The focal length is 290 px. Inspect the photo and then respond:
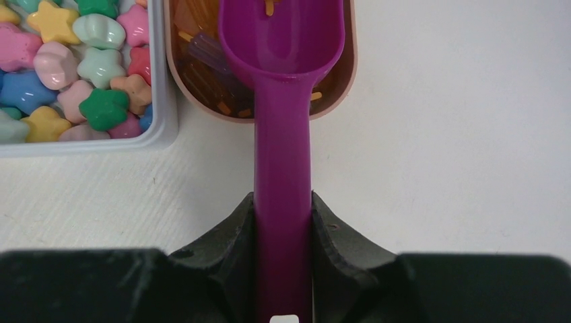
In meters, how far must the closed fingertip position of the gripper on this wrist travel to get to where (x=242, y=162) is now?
0.056

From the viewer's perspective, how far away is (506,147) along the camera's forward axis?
250mm

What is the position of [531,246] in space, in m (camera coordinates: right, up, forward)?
(0.223, -0.075, 0.260)

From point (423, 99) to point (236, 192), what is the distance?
0.161m

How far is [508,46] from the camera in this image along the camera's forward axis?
246 millimetres

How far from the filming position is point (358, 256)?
2.90 inches

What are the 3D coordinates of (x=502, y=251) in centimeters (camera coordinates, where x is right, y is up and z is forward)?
(19.0, -7.7, 25.2)

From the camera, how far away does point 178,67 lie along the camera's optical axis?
0.147 meters

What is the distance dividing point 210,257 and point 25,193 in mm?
160

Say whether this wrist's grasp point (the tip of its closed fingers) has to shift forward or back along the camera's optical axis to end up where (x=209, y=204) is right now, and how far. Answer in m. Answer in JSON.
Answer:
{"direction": "forward", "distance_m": 0.041}

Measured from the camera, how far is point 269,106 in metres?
0.128

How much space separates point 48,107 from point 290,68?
0.134m

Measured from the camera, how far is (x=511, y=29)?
246 millimetres

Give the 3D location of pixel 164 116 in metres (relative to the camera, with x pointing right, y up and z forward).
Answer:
(-0.056, 0.022, 0.133)

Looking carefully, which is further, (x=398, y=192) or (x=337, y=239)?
(x=398, y=192)

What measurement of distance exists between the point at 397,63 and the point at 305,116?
0.434 ft

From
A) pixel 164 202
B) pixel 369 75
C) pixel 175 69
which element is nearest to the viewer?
pixel 175 69

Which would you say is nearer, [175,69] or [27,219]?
[175,69]

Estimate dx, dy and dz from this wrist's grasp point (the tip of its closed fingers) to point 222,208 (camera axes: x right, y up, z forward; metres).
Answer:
(-0.041, -0.012, 0.043)

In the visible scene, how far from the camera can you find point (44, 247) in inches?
6.62

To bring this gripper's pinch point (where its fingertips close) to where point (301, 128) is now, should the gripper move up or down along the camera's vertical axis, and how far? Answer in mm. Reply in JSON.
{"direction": "up", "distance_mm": 33}

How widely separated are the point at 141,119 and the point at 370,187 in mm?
161

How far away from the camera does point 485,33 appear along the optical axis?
0.240m

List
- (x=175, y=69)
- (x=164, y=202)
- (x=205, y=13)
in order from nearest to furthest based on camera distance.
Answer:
(x=175, y=69), (x=205, y=13), (x=164, y=202)

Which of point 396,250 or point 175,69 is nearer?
point 175,69

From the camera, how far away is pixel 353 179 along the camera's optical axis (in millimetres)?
215

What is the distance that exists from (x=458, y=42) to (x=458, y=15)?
0.021m
